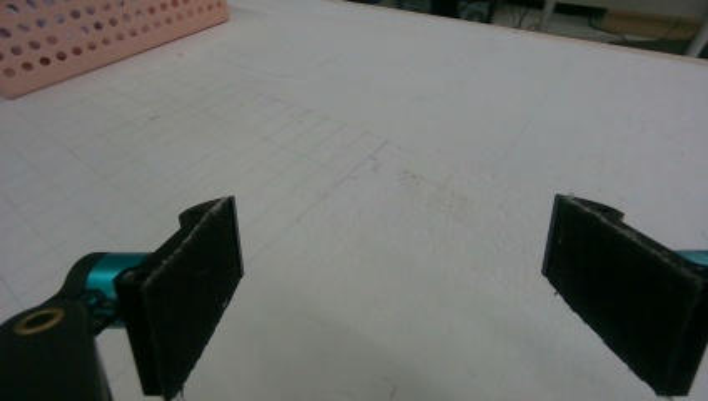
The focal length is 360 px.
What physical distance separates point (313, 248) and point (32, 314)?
0.140 m

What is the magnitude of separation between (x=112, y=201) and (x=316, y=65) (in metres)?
0.226

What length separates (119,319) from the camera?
0.065 metres

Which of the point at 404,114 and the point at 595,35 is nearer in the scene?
the point at 404,114

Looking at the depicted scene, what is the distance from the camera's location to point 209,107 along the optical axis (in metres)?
0.313

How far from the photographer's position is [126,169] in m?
0.254

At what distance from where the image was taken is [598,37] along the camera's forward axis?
1966mm

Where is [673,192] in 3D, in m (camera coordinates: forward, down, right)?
(0.211, -0.004, 0.188)

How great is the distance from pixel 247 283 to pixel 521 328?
0.418ft

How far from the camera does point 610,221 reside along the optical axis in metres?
0.077

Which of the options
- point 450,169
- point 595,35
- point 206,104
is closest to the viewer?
point 450,169

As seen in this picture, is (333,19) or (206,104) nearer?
(206,104)

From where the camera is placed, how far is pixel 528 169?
0.233m

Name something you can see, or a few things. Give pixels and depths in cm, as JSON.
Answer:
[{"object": "basket", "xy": [84, 32], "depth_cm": 36.6}]

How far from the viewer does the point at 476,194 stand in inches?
8.58

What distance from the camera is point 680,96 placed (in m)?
0.292

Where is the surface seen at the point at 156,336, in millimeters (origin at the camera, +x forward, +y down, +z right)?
(61, 23, -33)

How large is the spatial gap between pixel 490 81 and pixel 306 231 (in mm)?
229
